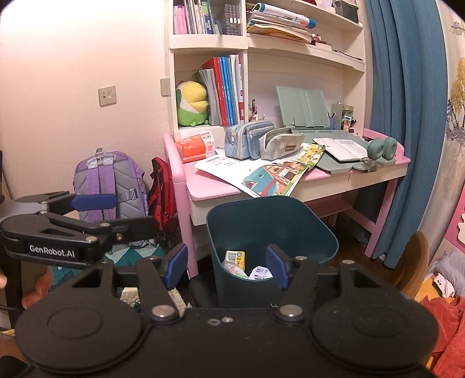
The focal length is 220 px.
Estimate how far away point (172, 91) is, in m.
0.686
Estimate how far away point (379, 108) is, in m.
0.918
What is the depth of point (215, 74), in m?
0.692
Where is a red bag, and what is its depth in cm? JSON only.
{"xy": [162, 203], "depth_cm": 79.7}
